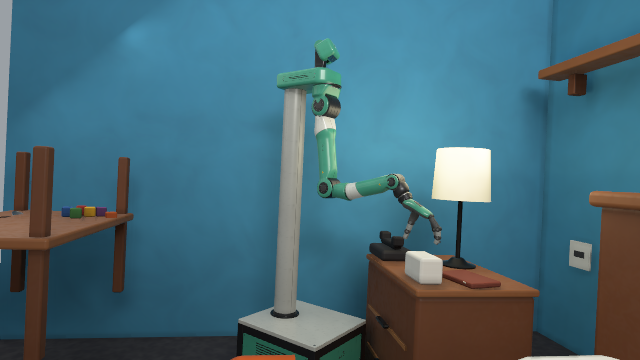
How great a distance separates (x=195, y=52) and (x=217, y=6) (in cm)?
32.8

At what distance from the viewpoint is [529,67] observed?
2.800 meters

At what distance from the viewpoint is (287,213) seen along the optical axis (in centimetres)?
204.2

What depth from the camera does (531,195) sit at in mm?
2814

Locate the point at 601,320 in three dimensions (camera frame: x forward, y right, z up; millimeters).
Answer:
(1398, 1022, -510)

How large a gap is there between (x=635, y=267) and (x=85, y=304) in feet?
8.999

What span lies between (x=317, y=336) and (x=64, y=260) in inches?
64.43

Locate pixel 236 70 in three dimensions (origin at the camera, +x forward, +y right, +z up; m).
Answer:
(2.476, -0.537, 0.704)

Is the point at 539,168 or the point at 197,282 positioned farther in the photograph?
the point at 539,168

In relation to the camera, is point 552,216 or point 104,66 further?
point 552,216

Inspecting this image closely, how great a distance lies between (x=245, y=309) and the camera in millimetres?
2502

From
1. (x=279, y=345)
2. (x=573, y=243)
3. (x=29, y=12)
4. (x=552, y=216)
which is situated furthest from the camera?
(x=552, y=216)

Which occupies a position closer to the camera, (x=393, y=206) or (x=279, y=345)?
(x=279, y=345)

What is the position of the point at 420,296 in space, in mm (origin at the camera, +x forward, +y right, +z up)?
(1504, 392, -455)

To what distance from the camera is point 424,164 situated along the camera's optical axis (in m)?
2.683

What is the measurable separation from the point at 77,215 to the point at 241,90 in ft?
3.886

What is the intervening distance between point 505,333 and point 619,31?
1.952m

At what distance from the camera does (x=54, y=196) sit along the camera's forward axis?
2.318 meters

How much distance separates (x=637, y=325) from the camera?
4.156ft

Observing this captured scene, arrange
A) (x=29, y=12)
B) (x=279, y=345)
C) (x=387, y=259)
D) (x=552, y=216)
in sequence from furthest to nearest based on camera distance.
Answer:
(x=552, y=216), (x=29, y=12), (x=387, y=259), (x=279, y=345)

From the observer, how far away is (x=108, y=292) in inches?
93.35

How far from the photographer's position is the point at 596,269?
7.740 ft

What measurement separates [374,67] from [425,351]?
1.813 meters
